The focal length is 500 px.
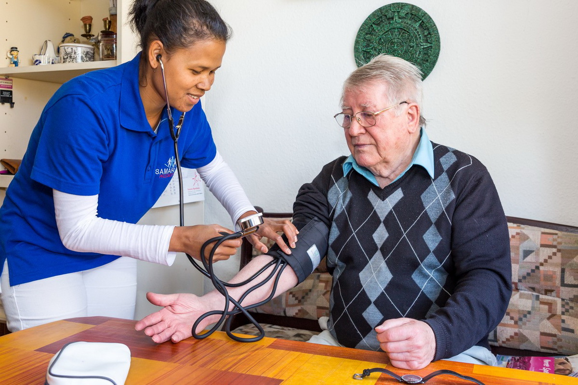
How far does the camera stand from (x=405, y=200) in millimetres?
1332

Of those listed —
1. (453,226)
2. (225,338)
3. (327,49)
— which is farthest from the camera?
(327,49)

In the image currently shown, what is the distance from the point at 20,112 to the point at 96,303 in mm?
1323

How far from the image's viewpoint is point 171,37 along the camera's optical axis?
1.21 m

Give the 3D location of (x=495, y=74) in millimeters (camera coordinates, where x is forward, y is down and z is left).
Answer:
(1750, -412, -723)

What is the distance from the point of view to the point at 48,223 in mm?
1287

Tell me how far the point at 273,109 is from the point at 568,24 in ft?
3.67

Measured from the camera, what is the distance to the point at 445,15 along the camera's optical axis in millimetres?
1802

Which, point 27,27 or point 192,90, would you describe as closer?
point 192,90

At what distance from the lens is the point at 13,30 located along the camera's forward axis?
228cm

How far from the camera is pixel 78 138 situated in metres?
1.12

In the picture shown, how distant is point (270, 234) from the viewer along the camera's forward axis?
1283 millimetres

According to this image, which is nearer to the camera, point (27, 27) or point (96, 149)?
point (96, 149)

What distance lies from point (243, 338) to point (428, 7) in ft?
4.61

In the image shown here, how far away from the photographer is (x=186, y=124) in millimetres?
1470

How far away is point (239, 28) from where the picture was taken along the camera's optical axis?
2.17m

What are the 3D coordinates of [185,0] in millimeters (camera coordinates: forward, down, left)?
(1257, -482, 259)

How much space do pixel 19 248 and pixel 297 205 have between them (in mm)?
754

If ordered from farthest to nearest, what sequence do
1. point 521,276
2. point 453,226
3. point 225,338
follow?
point 521,276
point 453,226
point 225,338

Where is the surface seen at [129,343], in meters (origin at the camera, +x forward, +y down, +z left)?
(0.97, 0.29, 0.31)

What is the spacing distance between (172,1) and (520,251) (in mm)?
1286

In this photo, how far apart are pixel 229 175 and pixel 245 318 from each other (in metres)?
0.67

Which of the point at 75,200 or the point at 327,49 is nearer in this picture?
the point at 75,200
